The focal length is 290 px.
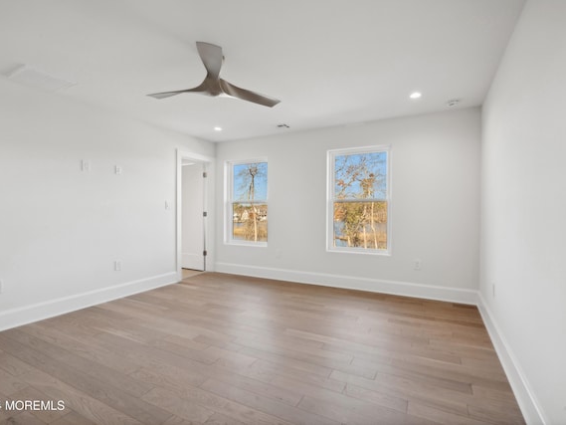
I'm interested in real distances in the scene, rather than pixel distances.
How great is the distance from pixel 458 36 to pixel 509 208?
4.31 ft

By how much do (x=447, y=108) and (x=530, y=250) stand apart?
256 cm

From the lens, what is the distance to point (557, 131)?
4.21ft

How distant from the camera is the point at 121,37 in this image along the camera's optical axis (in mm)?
2124

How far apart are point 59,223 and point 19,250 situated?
1.43ft

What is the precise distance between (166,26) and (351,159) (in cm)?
309

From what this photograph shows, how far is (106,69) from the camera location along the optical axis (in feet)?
8.52

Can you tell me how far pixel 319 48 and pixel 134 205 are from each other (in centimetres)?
320

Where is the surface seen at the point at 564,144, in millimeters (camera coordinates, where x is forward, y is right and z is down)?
(1218, 1200, -288)

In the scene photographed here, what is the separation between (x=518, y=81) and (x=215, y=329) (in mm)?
3140

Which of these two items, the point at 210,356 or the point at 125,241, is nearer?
the point at 210,356

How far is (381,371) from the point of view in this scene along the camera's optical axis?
2075 mm

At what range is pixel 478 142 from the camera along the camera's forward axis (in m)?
3.51

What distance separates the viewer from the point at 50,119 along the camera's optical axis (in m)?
3.13

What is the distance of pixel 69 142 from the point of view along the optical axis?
3296 millimetres

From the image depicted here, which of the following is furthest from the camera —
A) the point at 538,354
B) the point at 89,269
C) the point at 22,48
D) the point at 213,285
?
the point at 213,285

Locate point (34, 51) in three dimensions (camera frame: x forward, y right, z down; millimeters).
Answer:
(2311, -2004, -1298)

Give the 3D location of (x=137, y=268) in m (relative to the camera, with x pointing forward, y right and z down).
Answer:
(4.09, -2.07, 0.80)

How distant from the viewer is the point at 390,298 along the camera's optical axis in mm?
3827

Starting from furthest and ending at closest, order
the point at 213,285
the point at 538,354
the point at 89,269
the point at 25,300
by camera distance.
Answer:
the point at 213,285 > the point at 89,269 > the point at 25,300 > the point at 538,354

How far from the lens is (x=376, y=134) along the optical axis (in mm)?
4115

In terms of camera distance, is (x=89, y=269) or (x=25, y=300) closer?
(x=25, y=300)

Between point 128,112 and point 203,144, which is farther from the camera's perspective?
point 203,144
